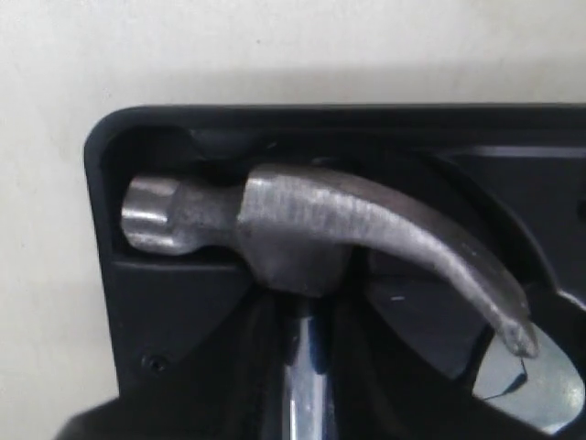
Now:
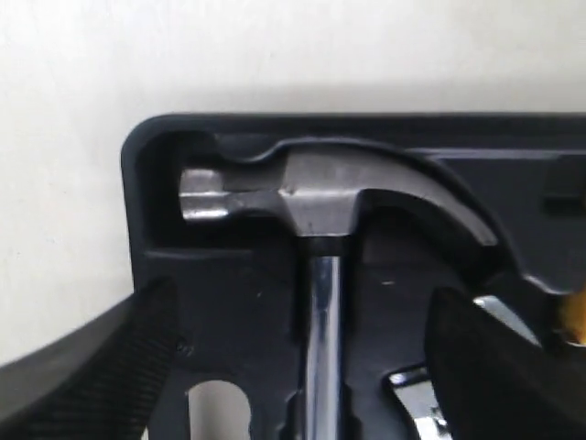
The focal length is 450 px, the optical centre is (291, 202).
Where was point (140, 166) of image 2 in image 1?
[105, 166]
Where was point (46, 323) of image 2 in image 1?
[22, 332]
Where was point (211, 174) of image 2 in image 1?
moved
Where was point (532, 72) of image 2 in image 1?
[564, 55]
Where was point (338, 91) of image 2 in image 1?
[336, 78]
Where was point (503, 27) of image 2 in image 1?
[530, 0]
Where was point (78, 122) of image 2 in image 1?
[46, 114]
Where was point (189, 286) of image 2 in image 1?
[166, 301]
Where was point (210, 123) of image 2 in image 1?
[184, 116]
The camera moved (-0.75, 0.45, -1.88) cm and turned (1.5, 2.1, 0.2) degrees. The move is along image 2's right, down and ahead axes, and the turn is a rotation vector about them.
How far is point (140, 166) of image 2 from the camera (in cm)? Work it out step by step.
Same point in image 1: (105, 166)
Lens distortion: small
Corrected for the turn = (105, 166) rotated by (-1.5, -2.1, -0.2) degrees = (86, 178)
Disparity in x = 86 - 140 = -54 px
Pixels from centre = 86 - 291 = -205 px
Depth = (focal length * move right - pixels from centre * move ahead) / disparity = (450 * (-0.75) - (-205) * (-1.88)) / (-54) = (-337.5 - 385.4) / (-54) = -722.9 / (-54) = 13.4 cm
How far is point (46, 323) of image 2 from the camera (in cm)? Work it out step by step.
Same point in image 1: (22, 332)
Lens distortion: small
Corrected for the turn = (22, 332) rotated by (-1.5, -2.1, -0.2) degrees = (-3, 349)
Disparity in x = -3 - 46 = -49 px
Pixels from centre = -3 - 291 = -294 px
Depth = (focal length * move right - pixels from centre * move ahead) / disparity = (450 * (-0.75) - (-294) * (-1.88)) / (-49) = (-337.5 - 552.72) / (-49) = -890.22 / (-49) = 18.2 cm
